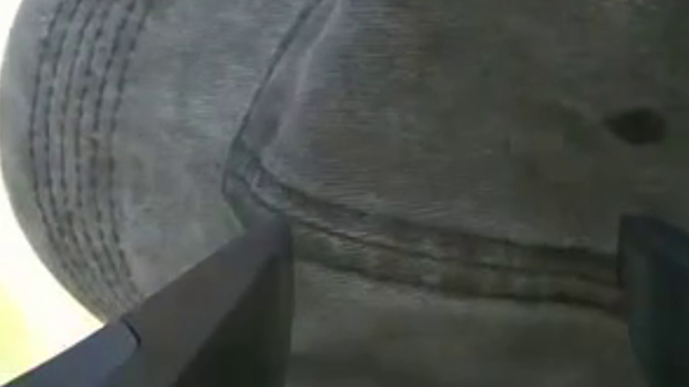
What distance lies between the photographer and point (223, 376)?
0.074 metres

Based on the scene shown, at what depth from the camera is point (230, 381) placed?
77mm

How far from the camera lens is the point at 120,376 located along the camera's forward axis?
64 mm

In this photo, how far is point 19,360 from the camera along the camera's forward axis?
0.245m

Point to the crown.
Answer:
[594, 111]

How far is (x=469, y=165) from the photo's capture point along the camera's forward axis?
114 mm

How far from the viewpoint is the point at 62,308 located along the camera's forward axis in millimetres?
234
